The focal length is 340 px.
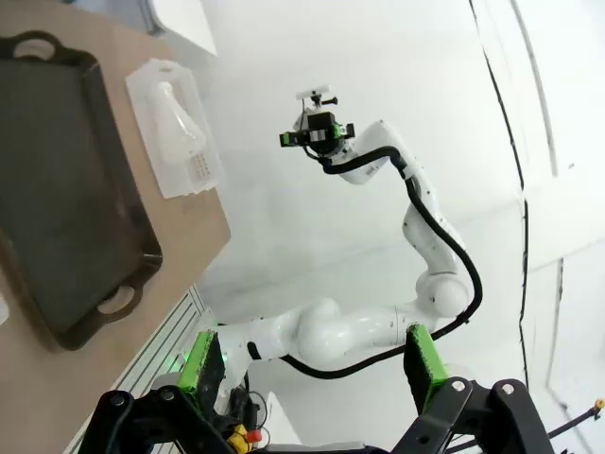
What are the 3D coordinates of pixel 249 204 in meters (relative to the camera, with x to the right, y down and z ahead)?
(-0.250, -0.127, 1.596)

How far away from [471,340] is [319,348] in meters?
1.325

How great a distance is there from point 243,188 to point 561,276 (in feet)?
5.852

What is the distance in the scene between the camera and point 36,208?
32.4 cm

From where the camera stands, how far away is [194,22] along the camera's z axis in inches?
43.74

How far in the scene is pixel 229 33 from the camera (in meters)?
1.298

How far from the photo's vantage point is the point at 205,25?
1.250m

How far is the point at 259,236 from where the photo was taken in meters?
1.654

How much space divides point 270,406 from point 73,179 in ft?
3.566

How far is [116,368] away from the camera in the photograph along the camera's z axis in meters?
0.393

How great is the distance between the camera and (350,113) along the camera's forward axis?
4.570 feet

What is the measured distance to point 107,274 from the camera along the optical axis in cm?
43.1

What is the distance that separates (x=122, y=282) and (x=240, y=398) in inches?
27.52

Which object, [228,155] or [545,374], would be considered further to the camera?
[545,374]

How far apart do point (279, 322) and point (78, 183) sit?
63.1 centimetres

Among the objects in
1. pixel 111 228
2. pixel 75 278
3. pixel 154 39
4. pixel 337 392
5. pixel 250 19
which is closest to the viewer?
pixel 75 278

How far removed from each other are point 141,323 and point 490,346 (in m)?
1.902

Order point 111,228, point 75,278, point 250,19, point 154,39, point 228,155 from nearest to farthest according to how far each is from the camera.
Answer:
1. point 75,278
2. point 111,228
3. point 154,39
4. point 250,19
5. point 228,155

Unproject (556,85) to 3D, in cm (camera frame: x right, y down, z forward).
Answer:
(119.4, -68.7, 118.5)

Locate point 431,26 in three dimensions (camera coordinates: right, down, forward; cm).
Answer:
(54.6, -86.5, 119.5)

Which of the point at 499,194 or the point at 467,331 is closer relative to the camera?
the point at 499,194

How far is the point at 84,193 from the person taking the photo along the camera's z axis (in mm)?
422
